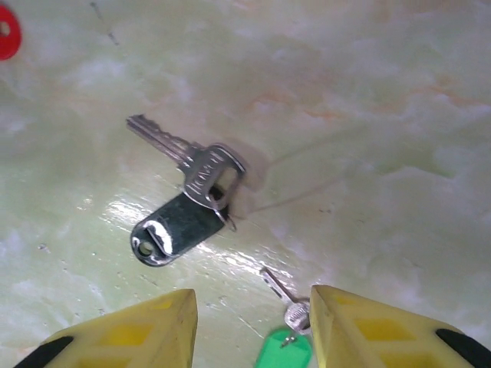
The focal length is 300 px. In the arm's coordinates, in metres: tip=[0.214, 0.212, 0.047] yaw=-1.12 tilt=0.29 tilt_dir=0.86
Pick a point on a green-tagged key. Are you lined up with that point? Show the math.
Green-tagged key: at (287, 348)
Where the gripper would land: (262, 254)
Gap right in the picture ≈ 0.011 m
Gap up in the picture ≈ -0.046 m
Picture right, in the arm's axes = (cos(yaw), sin(yaw)) = (cos(-1.12), sin(-1.12)) = (0.436, -0.900)
Picture up, in the arm's axes = (-sin(yaw), cos(yaw)) = (0.900, 0.436)
Move = gap right × picture right + gap up × picture up = 0.011 × (0.436, -0.900) + (-0.046) × (0.900, 0.436) = (-0.037, -0.030) m
Goal = tip + move = (0.214, 0.212) + (-0.037, -0.030) = (0.177, 0.182) m
Distance to move = √((-0.037)² + (-0.030)²) = 0.048 m
Lined up (within 0.02 m)? 0.048 ≥ 0.02, so no
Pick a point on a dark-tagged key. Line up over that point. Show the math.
Dark-tagged key: at (187, 207)
Where the gripper would land: (262, 254)
Gap right in the picture ≈ -0.030 m
Gap up in the picture ≈ 0.022 m
Picture right, in the arm's axes = (cos(yaw), sin(yaw)) = (cos(-1.12), sin(-1.12)) = (0.436, -0.900)
Picture up, in the arm's axes = (-sin(yaw), cos(yaw)) = (0.900, 0.436)
Move = gap right × picture right + gap up × picture up = -0.030 × (0.436, -0.900) + 0.022 × (0.900, 0.436) = (0.007, 0.037) m
Goal = tip + move = (0.214, 0.212) + (0.007, 0.037) = (0.221, 0.249) m
Distance to move = √(0.007² + 0.037²) = 0.038 m
Already lined up (within 0.02 m)? 0.038 ≥ 0.02, so no
